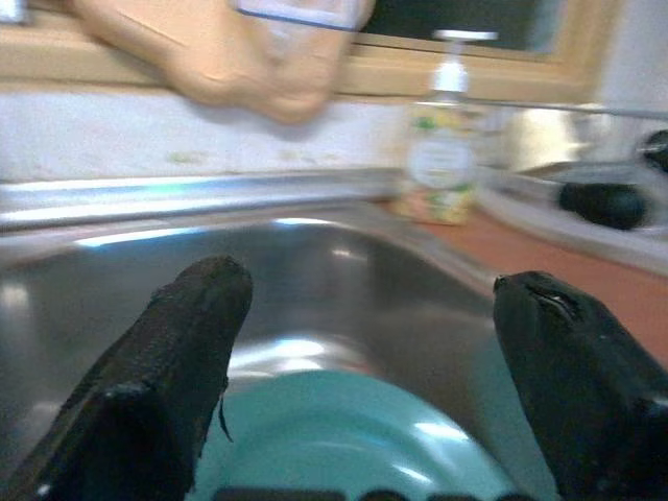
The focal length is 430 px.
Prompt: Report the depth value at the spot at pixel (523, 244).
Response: Its depth is about 40.3 cm.

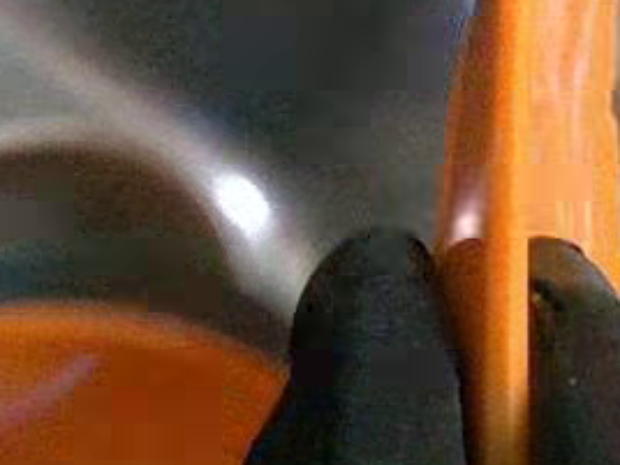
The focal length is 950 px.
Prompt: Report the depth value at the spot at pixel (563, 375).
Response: Its depth is about 6.9 cm.

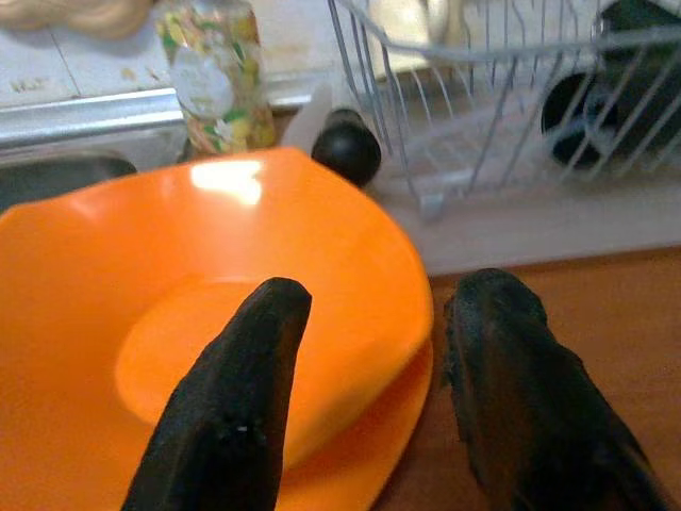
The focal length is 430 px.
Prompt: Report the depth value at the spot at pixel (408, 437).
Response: Its depth is about 16.4 cm.

